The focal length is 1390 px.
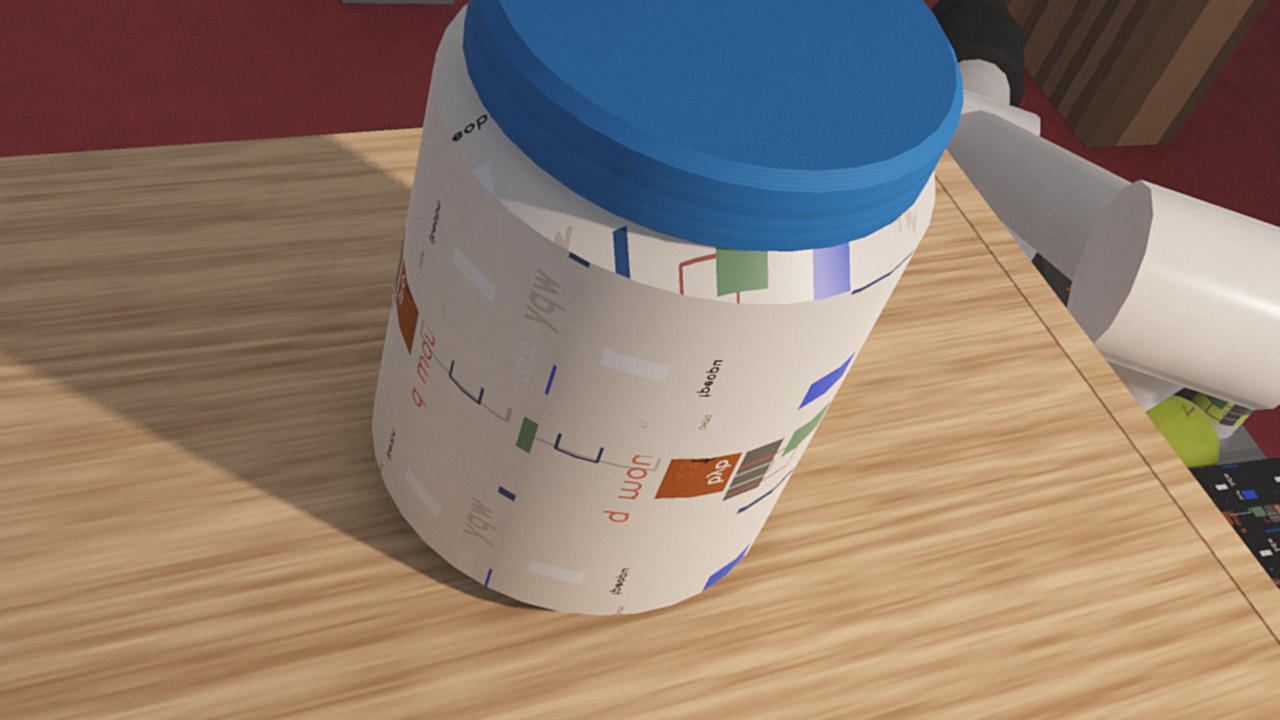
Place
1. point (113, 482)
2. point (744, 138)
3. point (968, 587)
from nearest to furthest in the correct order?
point (744, 138) → point (113, 482) → point (968, 587)

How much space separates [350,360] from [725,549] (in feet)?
0.29

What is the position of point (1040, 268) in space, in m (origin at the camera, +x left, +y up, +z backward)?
(-0.285, 0.065, -0.988)

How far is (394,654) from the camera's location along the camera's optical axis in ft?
0.79

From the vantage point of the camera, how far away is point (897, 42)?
0.679ft

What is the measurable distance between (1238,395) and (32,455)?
42.0 cm

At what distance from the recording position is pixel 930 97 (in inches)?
7.85

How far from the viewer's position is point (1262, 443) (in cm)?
203.0

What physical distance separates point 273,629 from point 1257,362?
0.39 meters

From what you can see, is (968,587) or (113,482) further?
(968,587)

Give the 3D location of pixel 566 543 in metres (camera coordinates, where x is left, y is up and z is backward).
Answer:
(0.012, -0.031, -0.233)

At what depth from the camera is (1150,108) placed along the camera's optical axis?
2402 millimetres

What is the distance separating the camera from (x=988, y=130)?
2.760 feet

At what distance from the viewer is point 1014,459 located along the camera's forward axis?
1.020ft

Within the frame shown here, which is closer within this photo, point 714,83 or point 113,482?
point 714,83

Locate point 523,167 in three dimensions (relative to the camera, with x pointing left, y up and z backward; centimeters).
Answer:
(1.6, 2.7, -19.2)

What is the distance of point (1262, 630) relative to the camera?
0.30 metres

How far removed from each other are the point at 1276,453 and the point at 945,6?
4.154 ft

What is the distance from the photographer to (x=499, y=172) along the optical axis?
19.3 centimetres

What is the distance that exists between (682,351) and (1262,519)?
31.92 inches

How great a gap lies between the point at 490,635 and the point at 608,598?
0.02 metres

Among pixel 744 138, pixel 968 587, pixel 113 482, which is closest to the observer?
pixel 744 138
